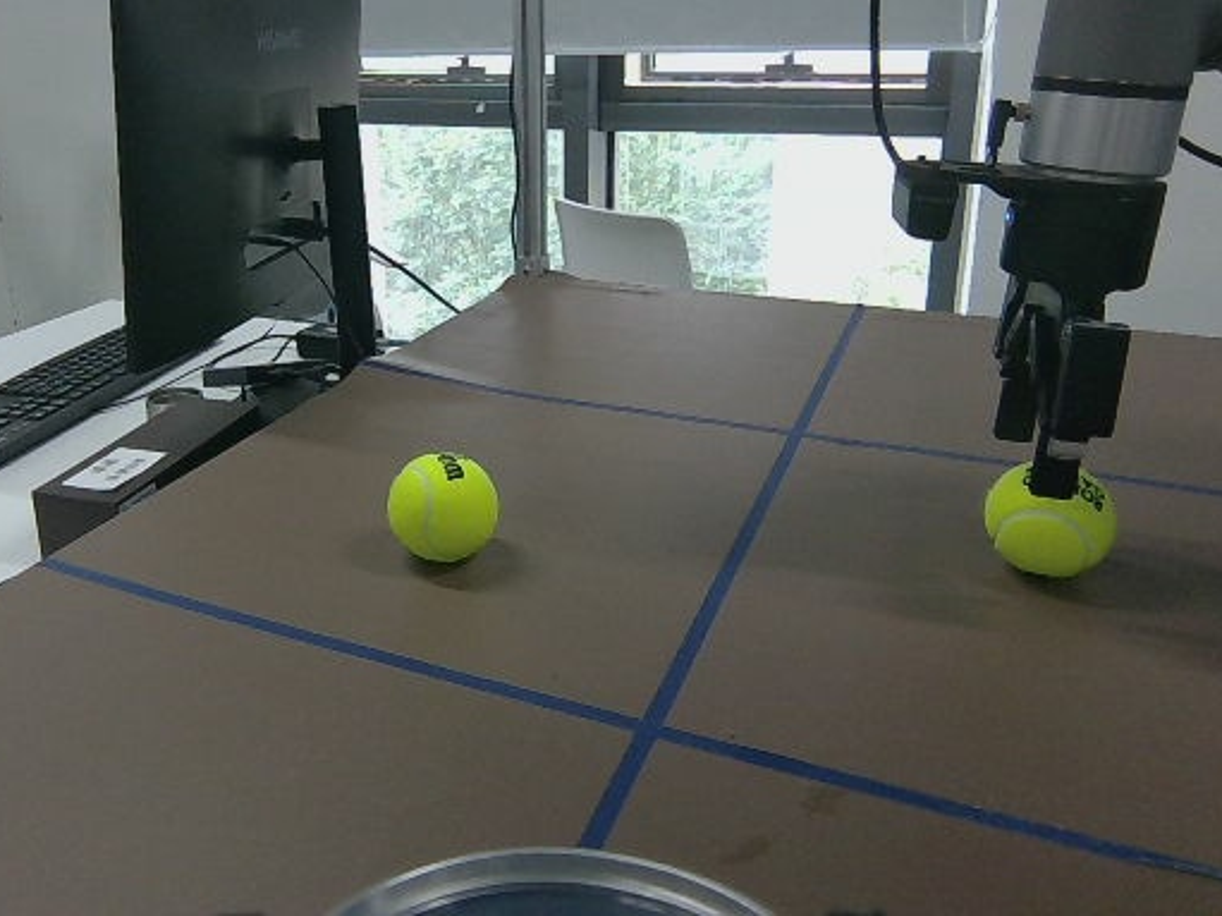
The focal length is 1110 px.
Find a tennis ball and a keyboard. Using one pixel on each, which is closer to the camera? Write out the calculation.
Tennis ball: at (443, 503), depth ≈ 67.1 cm
Keyboard: at (1, 424), depth ≈ 116.2 cm
Comparison: 67.1 < 116.2
Closer to the camera: tennis ball
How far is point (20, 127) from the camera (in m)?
2.198
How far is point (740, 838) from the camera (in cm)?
46.5
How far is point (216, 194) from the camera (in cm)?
101.6
